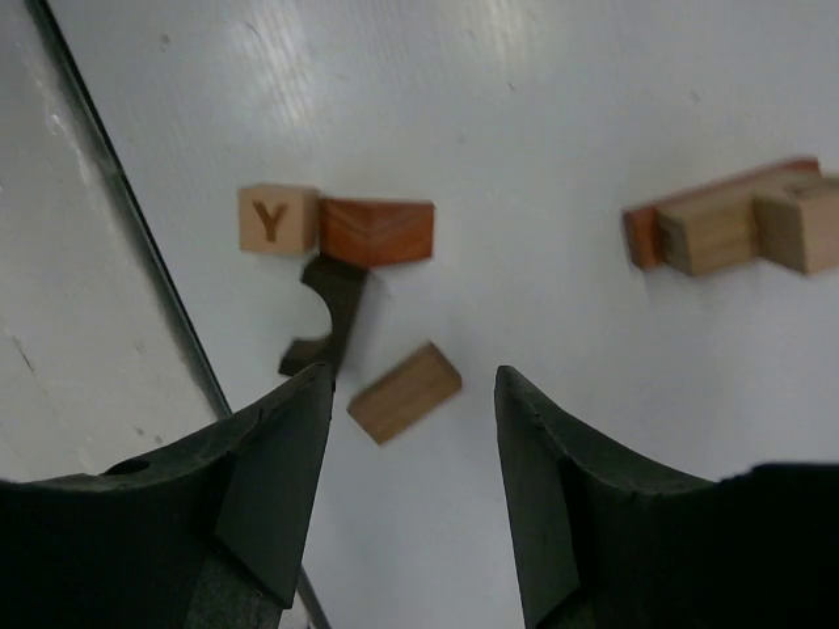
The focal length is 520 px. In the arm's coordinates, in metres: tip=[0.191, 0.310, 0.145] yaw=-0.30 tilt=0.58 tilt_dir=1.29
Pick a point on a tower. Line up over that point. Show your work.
Tower: pixel (728, 227)
Spot straight below the gripper: (425, 275)
Offset right in the image ≈ 0.132 m
Offset up in the image ≈ 0.031 m
Image right, in the arm's axes = (cos(yaw), sin(yaw)) = (cos(-0.30), sin(-0.30)) = (0.955, -0.296)
Image up, in the arm's axes = (-sin(yaw), cos(yaw)) = (0.296, 0.955)
Move = offset right × image right + offset up × image up = 0.132 × (0.955, -0.296) + 0.031 × (0.296, 0.955) = (0.135, -0.009) m
New position = tip + move = (0.191, 0.310) + (0.135, -0.009) = (0.326, 0.301) m
Length of the move = √(0.135² + (-0.009)²) = 0.135 m
Lined up before moving (within 0.02 m)? 0.135 ≥ 0.02, so no
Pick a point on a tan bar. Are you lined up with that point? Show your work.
Tan bar: pixel (404, 391)
Spot straight below the gripper: (425, 275)
Offset right in the image ≈ -0.011 m
Offset up in the image ≈ -0.061 m
Image right, in the arm's axes = (cos(yaw), sin(yaw)) = (cos(-0.30), sin(-0.30)) = (0.955, -0.296)
Image up, in the arm's axes = (-sin(yaw), cos(yaw)) = (0.296, 0.955)
Move = offset right × image right + offset up × image up = -0.011 × (0.955, -0.296) + (-0.061) × (0.296, 0.955) = (-0.029, -0.055) m
New position = tip + move = (0.191, 0.310) + (-0.029, -0.055) = (0.162, 0.255) m
Length of the move = √((-0.029)² + (-0.055)²) = 0.062 m
Lined up (within 0.02 m)? 0.062 ≥ 0.02, so no
